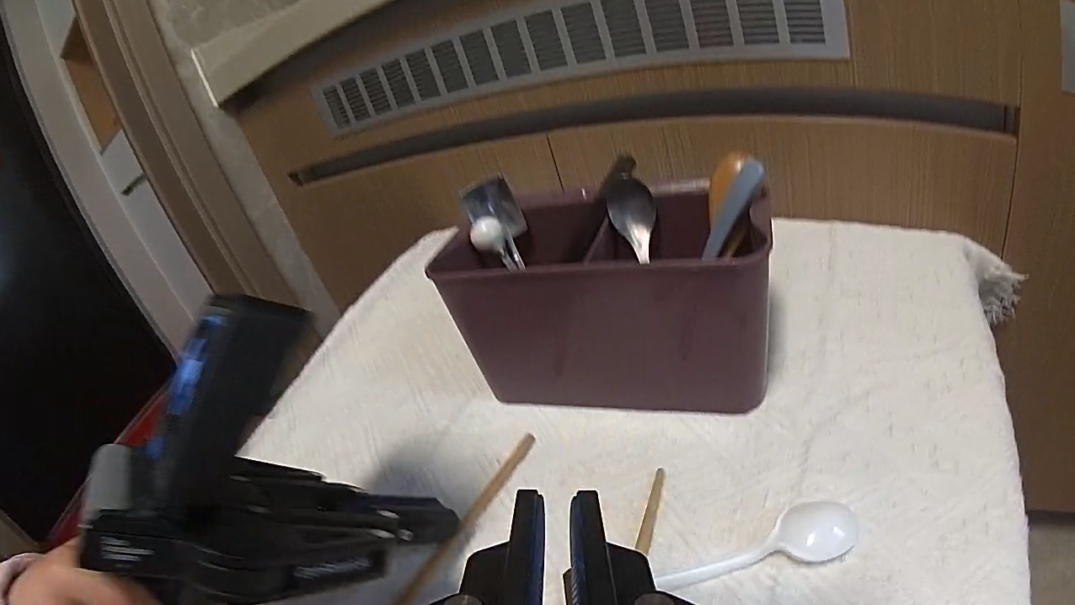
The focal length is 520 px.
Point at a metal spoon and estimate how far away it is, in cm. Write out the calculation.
Pixel: (630, 203)
Opposite edges: (617, 180), (649, 244)
Size in the image = √((649 - 617)² + (244 - 180)²) = 72 px
Actual size ≈ 4.1 cm
Distance = focal length · actual size / size in the image = 520 · 4.1 / 72 = 29.6 cm
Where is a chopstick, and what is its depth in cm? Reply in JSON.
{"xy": [494, 484], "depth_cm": 29.8}
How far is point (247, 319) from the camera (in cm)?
14.3
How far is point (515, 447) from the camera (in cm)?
31.6
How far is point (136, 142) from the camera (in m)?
0.56
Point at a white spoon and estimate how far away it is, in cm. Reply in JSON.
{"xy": [812, 530], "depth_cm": 21.9}
